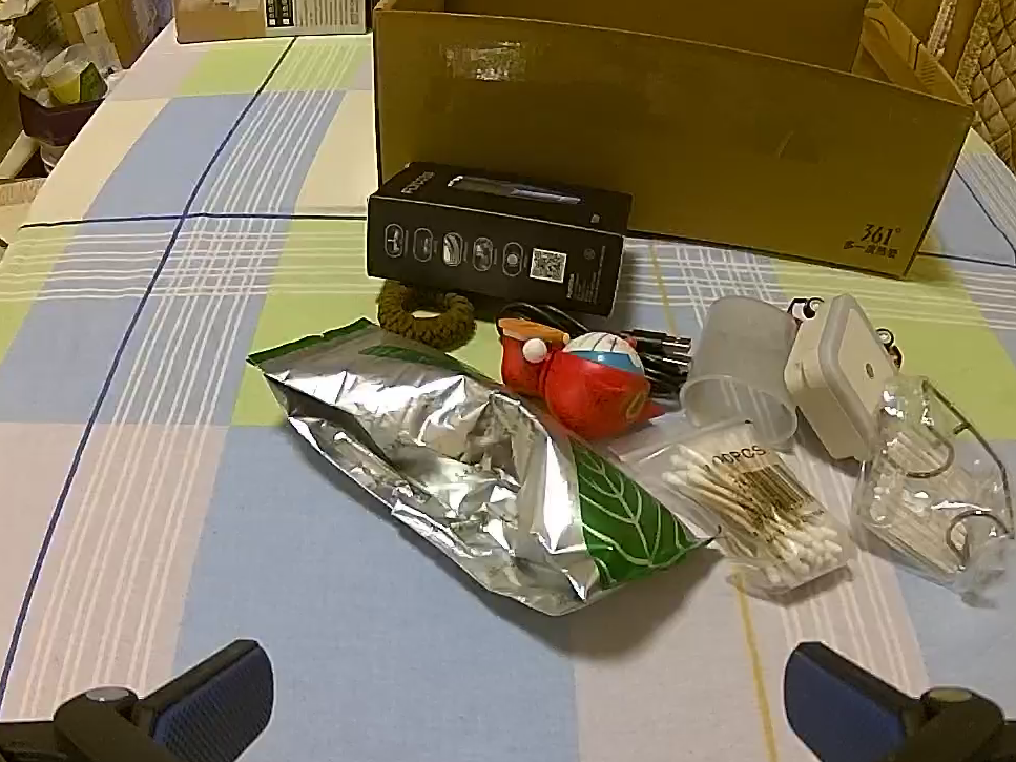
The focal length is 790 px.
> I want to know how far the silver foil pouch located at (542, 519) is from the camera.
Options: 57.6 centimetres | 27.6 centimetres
27.6 centimetres
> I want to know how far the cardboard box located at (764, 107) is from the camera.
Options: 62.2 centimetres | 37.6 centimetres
37.6 centimetres
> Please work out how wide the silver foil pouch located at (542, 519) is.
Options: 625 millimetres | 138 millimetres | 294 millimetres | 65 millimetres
65 millimetres
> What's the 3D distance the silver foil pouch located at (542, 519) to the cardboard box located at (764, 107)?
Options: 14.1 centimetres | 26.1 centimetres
26.1 centimetres
